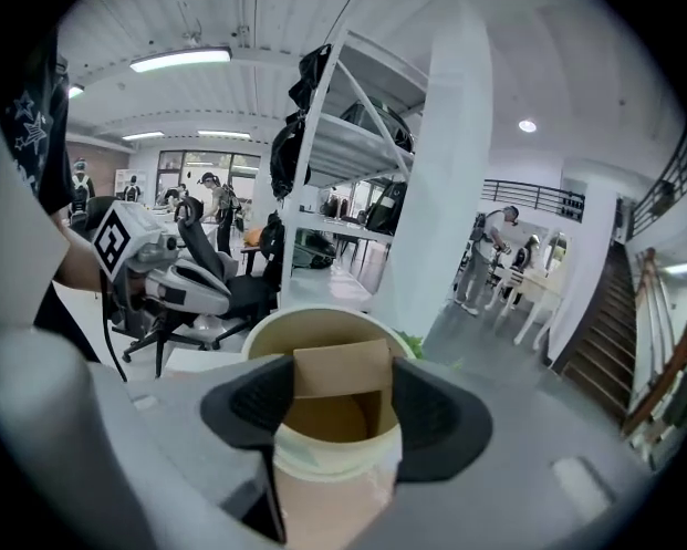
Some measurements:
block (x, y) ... (342, 371)
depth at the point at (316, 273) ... 1248 mm
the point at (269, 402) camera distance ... 66 mm
